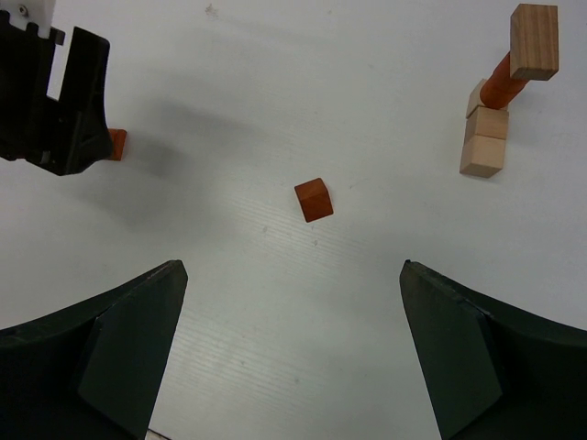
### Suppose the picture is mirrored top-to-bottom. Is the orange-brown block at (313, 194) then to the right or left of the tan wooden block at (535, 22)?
Left.

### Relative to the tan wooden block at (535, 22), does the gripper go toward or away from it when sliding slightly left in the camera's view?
Away from.

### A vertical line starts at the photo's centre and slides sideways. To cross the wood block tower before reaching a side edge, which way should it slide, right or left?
Right.

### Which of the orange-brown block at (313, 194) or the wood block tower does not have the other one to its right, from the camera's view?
The wood block tower.

